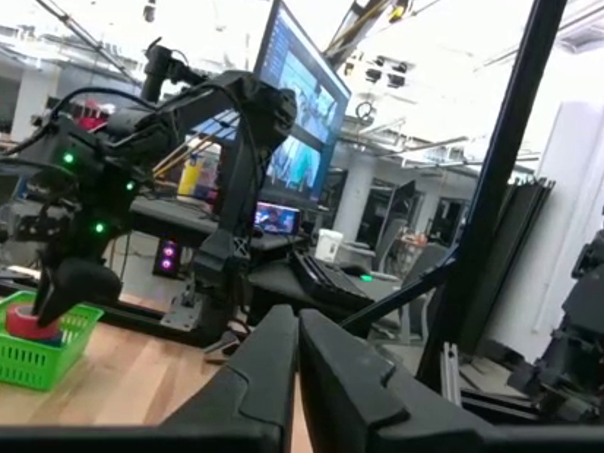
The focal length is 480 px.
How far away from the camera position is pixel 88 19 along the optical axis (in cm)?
417.4

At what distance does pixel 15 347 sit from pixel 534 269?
3.764m

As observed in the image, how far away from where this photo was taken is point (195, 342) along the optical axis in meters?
0.731

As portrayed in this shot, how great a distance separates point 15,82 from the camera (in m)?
4.223

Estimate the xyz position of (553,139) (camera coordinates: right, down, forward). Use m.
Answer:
(1.825, -0.632, 3.684)

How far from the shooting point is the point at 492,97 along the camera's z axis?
4.413m

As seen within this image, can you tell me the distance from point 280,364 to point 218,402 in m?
0.015

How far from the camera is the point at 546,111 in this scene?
12.434 ft

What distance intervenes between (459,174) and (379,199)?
0.741 m

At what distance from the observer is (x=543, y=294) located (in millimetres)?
3562

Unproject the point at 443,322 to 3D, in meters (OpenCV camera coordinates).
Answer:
(0.224, 0.154, 0.777)

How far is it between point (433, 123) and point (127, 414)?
4.414 metres

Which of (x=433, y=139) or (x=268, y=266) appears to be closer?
(x=268, y=266)

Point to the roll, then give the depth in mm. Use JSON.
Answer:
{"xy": [31, 326], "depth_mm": 518}

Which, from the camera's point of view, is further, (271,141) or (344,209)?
(344,209)

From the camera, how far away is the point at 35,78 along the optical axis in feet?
13.867

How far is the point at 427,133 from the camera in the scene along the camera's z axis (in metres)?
4.544

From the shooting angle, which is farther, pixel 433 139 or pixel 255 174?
pixel 433 139
